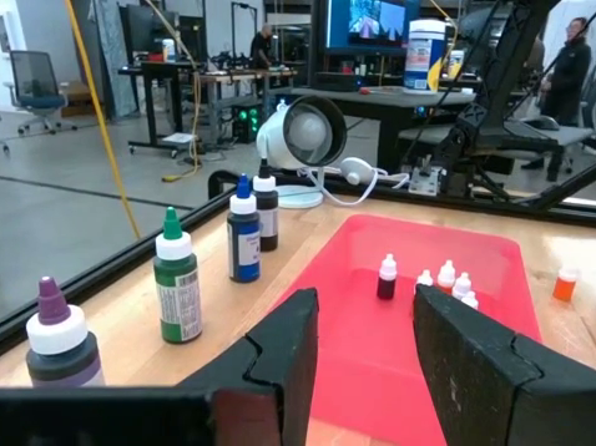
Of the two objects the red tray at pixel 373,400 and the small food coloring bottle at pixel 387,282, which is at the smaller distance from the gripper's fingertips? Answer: the red tray
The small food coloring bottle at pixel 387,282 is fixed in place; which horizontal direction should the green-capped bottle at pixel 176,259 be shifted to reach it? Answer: right
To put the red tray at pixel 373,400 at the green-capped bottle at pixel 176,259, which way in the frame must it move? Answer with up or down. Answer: up
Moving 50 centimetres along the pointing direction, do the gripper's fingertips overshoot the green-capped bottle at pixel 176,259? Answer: yep
